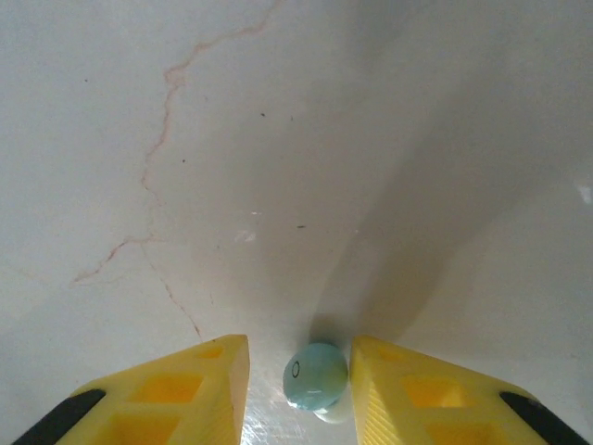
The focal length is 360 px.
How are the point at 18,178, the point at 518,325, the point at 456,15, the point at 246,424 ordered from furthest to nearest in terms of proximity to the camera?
the point at 246,424, the point at 18,178, the point at 518,325, the point at 456,15

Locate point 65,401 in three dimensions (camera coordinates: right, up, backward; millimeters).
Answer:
(-38, -30, -60)

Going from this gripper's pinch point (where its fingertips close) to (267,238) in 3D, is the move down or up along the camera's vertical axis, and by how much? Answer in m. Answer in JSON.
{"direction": "up", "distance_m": 0.030}

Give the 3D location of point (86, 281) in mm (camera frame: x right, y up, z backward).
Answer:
(-68, -20, -118)

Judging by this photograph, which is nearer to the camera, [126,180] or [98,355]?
[126,180]

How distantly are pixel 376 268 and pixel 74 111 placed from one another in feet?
0.259

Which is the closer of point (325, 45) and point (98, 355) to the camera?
point (325, 45)

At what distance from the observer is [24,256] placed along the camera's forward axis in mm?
120

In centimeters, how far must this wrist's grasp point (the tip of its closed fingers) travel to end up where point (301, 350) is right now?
0.4

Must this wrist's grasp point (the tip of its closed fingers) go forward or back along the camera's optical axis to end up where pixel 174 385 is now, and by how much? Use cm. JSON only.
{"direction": "back", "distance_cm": 2.3}

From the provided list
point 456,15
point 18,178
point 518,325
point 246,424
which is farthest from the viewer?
point 246,424

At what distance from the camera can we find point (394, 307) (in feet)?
0.288

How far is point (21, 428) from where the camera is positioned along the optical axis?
0.698ft

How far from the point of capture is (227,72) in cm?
6.9

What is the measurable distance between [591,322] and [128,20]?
11.2 centimetres

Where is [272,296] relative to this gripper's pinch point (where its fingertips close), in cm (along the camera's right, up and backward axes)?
(-0.7, 1.4, -0.3)

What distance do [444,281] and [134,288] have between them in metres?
0.089

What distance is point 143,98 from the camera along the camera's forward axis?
7.7 centimetres

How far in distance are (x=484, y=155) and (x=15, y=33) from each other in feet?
0.325

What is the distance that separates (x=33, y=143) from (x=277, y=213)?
0.219 ft

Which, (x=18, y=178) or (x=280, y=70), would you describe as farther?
(x=18, y=178)

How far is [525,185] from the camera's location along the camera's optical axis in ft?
0.213

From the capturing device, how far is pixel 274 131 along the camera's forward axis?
0.073 meters

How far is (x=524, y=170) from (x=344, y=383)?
0.218ft

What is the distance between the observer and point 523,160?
0.063 metres

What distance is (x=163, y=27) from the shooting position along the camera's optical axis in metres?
0.068

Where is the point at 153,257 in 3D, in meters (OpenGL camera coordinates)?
(-0.040, -0.010, -0.102)
